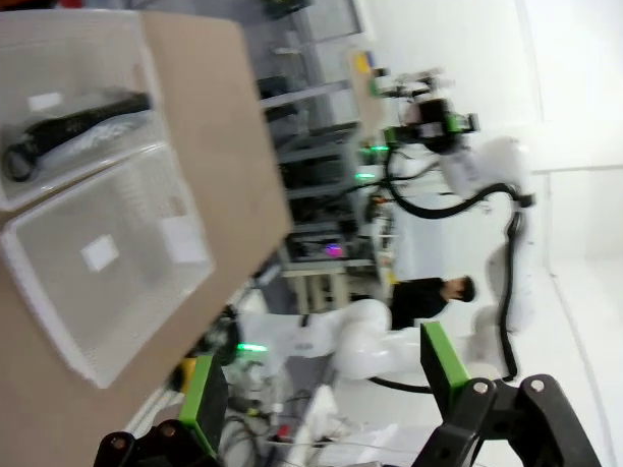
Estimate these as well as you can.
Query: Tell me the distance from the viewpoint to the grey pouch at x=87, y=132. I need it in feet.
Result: About 1.3 ft
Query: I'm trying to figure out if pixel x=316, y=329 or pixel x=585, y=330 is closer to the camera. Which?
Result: Pixel x=316, y=329
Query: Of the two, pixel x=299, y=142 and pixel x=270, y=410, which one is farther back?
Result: Pixel x=299, y=142
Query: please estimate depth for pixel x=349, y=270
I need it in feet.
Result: About 9.3 ft
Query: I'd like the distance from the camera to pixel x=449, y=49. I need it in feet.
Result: About 9.1 ft
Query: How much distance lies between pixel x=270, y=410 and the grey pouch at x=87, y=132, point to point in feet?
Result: About 3.1 ft
